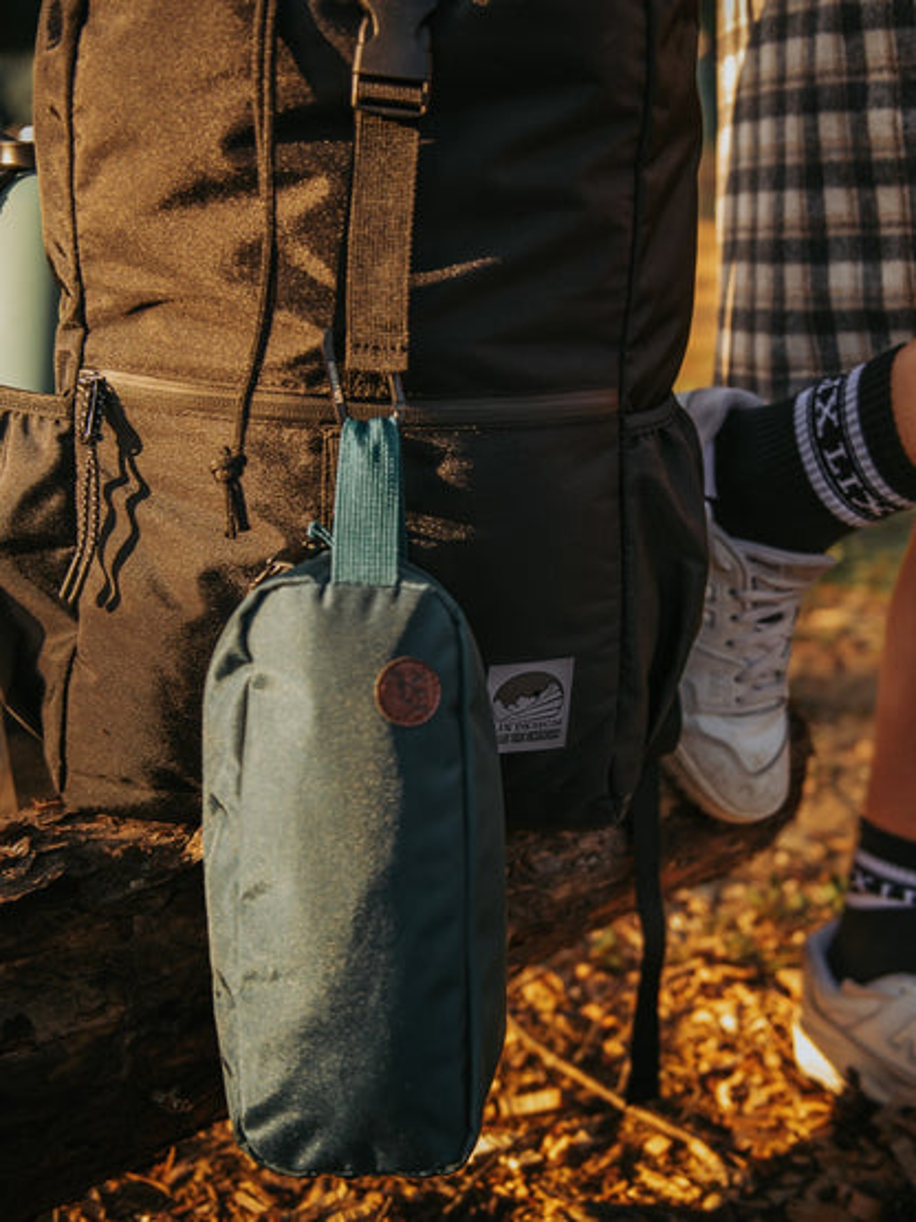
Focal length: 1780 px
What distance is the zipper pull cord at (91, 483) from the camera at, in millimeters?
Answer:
709 mm
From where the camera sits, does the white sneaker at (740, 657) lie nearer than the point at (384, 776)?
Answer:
no
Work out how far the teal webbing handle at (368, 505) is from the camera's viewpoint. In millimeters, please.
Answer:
641 mm
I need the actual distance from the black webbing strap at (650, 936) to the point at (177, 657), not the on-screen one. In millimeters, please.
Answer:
277 mm
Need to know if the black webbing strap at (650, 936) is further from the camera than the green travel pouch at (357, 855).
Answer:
yes
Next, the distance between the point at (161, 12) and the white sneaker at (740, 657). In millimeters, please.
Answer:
396 mm
